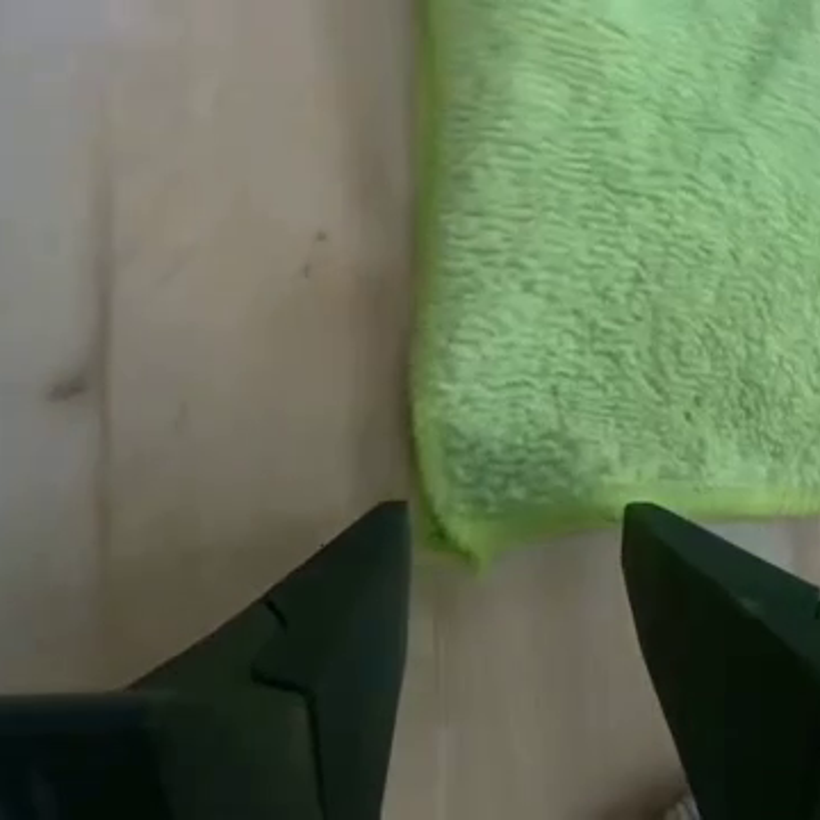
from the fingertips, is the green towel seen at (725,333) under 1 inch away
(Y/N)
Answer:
N.
